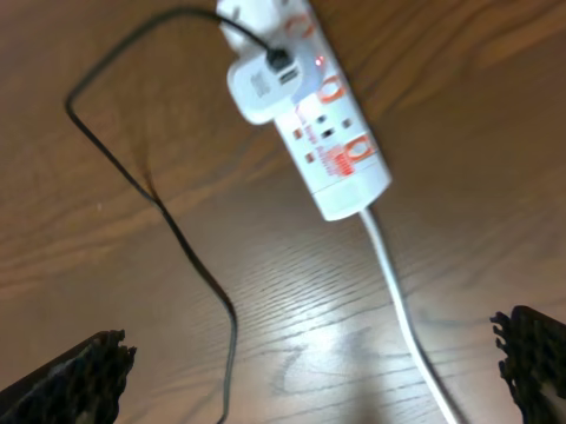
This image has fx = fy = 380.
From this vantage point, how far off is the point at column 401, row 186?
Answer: 33.9 cm
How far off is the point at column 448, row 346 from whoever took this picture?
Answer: 36.7 cm
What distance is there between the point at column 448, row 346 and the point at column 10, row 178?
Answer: 47.1 cm
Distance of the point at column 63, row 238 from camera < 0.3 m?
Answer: No
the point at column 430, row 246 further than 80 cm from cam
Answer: No
